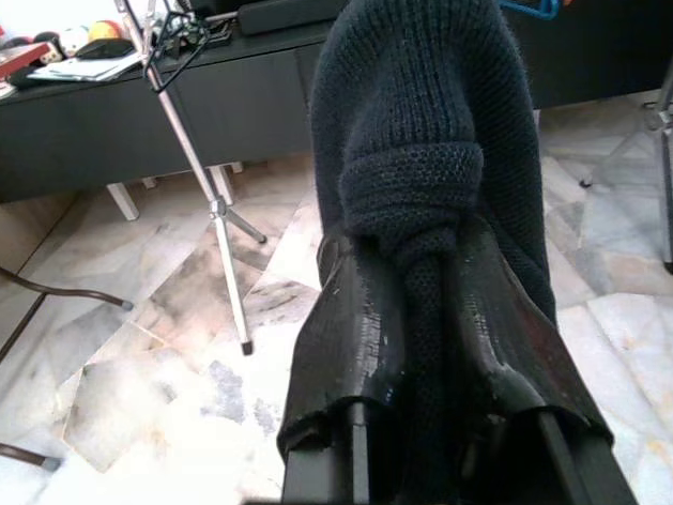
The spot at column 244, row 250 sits 54.9 inches from the camera.
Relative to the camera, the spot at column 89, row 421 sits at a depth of 39.9 inches.
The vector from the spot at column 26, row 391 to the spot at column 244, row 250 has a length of 26.7 inches.
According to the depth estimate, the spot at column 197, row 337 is 45.2 inches from the camera.
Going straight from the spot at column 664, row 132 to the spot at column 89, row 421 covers 58.8 inches.
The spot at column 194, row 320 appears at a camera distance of 47.3 inches.
